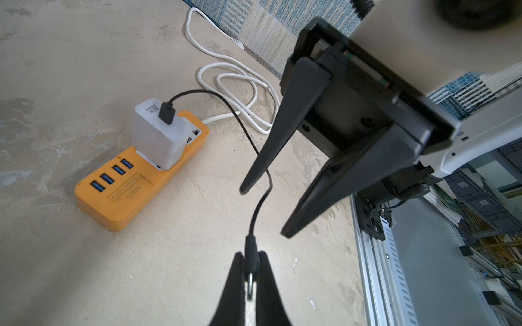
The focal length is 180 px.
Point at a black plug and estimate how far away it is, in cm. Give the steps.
Pixel: (167, 112)
Opposite edges: (164, 121), (170, 102)
Size in pixels = √((170 - 164)² + (121 - 102)²) = 20 px
Actual size ≈ 1.8 cm
Depth = focal length · actual size / size in pixels = 180 · 1.8 / 20 = 16.2 cm
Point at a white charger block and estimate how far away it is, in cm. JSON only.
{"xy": [160, 139], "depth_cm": 17.8}
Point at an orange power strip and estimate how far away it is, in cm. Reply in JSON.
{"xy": [117, 190], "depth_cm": 16.9}
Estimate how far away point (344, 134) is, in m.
0.121
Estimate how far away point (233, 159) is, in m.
0.299
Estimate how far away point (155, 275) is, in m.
0.176
